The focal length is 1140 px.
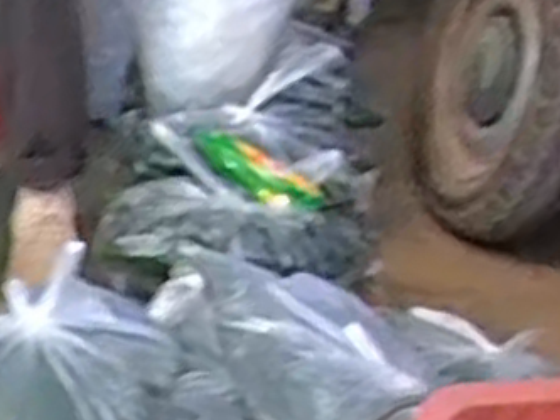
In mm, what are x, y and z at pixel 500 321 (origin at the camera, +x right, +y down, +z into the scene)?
(299, 157, 1659)

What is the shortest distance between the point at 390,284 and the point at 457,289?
0.091m

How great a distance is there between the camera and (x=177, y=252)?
1.281 metres

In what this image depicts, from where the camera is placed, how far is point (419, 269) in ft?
5.407

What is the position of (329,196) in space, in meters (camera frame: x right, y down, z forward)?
(0.056, -0.015, 1.417)

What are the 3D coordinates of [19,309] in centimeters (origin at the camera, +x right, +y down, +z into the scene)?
(-25.2, 9.6, 108.0)

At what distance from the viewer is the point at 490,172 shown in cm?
158.6

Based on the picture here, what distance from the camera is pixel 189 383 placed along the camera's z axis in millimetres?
1122

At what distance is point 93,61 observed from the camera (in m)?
1.767

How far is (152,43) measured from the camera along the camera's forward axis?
1.468 m

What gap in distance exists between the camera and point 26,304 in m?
1.078

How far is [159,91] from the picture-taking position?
1.499 metres

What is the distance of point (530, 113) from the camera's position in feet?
4.939
